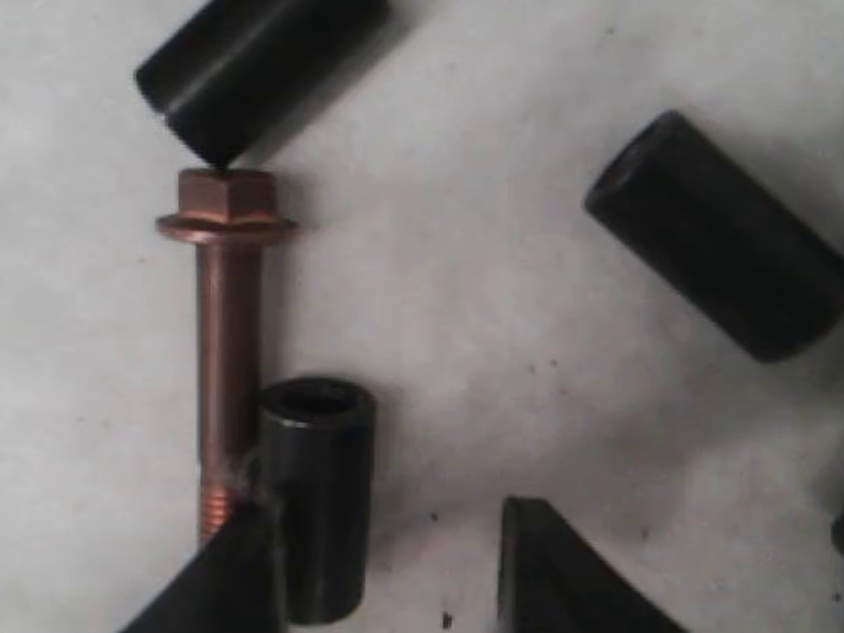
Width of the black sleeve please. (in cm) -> Approx. 1.4 cm.
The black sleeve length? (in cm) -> Approx. 3.7 cm.
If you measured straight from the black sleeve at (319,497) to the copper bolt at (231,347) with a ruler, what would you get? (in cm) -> Approx. 2.6 cm.
